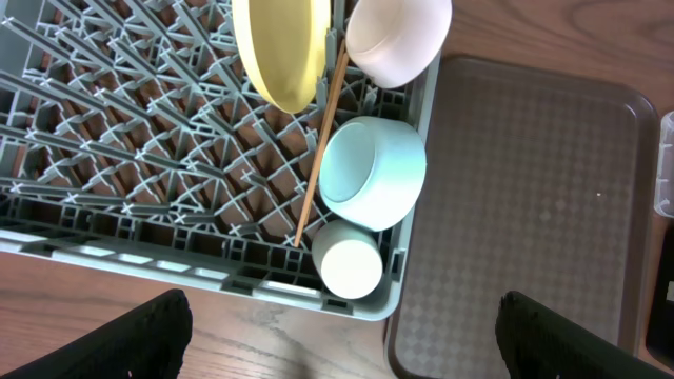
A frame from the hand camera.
Prompt: Exercise: find the lateral displacement from the fingertips to the grey dish rack at (105,125). I need it in mm. No need to be exact. Number only. Positive means left.
Response: 288

Prompt: Left or right of the claw is the large brown serving tray at (527,200)?
Response: right

Prompt: Say whether I should move up or down, in my camera's view, to point at the yellow plate at (281,47).
Response: up

Prompt: How much does the wrist need to advance for the fingertips to be even with the large brown serving tray at (527,200)? I need it in mm. No need to be exact. Number only.
Response: 310

Prompt: how far forward along the gripper's axis is the yellow plate at (281,47) relative to the finger tips
I need it in mm. No need to be exact. Number only.
Response: 308

Prompt: Along the direction of approach, how far does the grey dish rack at (105,125) lie ahead of the tips? I need it in mm. No need to be exact. Number only.
Response: 337

